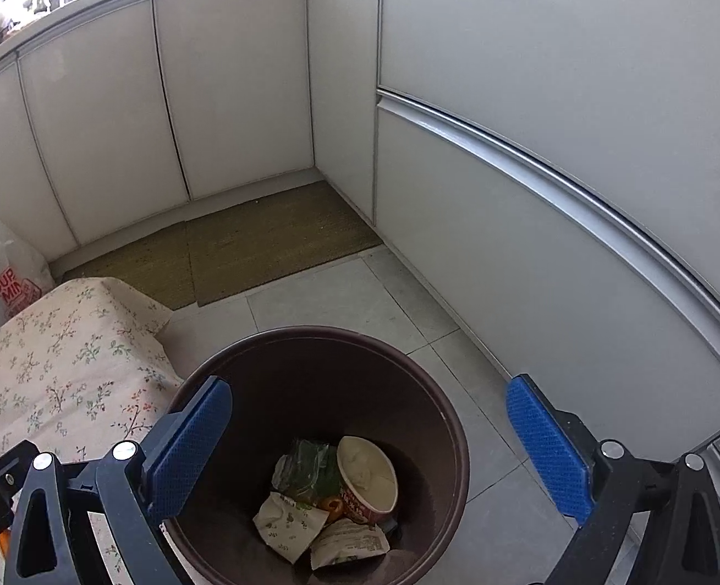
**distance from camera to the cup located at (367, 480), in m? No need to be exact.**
0.39 metres from the camera.

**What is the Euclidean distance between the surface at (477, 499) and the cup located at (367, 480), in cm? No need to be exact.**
Somewhere around 19 centimetres.

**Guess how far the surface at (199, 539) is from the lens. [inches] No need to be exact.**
About 8 inches.

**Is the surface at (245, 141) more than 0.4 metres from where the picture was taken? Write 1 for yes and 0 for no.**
1

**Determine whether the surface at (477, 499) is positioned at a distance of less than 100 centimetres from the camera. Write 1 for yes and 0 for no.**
1

